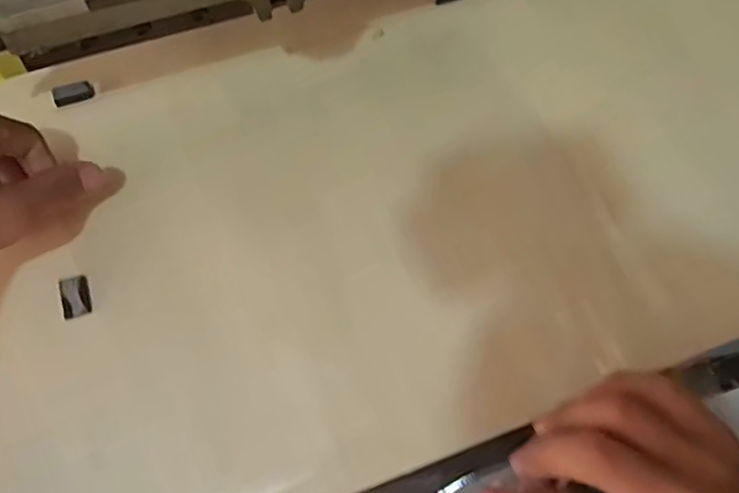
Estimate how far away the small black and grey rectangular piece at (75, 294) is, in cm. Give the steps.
Edges: (71, 276), (79, 317)
Real span ≈ 2.3 cm
Span in the image = √((79 − 71)² + (317 − 276)²) = 42 px
Focal length ≈ 650 px
Depth = focal length × real span ÷ span in the image = 650 × 2.3 ÷ 42 = 35.6 cm
